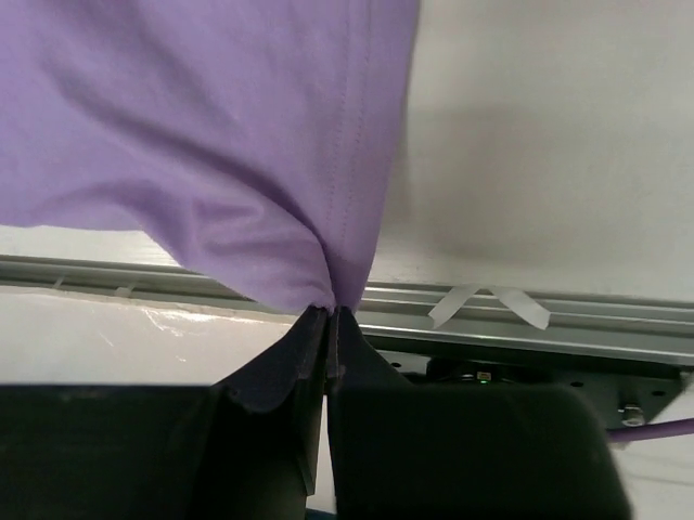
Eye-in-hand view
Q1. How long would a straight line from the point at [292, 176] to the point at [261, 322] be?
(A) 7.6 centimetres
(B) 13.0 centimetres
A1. B

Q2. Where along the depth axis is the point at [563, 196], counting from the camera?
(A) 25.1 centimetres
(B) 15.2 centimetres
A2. B

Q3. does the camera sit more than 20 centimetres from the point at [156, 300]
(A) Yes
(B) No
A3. A

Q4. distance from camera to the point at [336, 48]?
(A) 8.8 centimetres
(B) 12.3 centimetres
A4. B

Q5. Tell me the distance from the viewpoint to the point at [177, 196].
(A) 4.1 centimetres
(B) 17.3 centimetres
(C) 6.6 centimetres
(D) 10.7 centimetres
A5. B

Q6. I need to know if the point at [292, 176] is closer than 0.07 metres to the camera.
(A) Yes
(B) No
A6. B

